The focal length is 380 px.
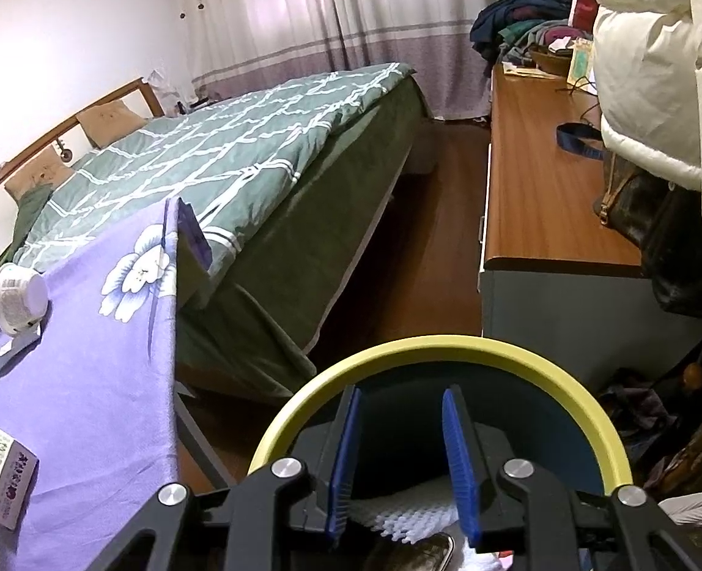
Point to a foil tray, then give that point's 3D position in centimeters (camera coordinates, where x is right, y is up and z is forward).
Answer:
(410, 569), at (4.3, -24.4, 25.3)

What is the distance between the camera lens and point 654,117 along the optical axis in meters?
0.180

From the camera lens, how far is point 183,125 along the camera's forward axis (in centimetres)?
204.6

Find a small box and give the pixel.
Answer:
(0, 474)

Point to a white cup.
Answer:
[18, 297]

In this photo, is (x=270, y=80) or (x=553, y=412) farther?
(x=270, y=80)

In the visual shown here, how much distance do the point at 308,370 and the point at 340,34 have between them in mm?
2606

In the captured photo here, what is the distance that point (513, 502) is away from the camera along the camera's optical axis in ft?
0.208

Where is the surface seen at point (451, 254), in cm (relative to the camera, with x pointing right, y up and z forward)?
(39.1, 12.2, 143.3)

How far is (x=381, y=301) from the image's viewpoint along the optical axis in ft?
4.364

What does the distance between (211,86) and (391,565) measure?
359.8 cm

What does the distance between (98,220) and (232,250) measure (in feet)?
2.889

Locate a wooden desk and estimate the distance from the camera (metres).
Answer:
[539, 174], 0.640 metres

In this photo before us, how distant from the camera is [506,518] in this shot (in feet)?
0.195

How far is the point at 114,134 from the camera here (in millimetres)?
2068

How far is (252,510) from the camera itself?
63 mm

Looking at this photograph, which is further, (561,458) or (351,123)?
(351,123)

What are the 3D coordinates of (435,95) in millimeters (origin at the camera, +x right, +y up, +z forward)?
(569, 1382, 2418)

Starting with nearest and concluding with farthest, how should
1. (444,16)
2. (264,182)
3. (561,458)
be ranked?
(561,458)
(264,182)
(444,16)

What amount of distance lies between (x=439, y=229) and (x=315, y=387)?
142.6cm

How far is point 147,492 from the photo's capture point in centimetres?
16.3
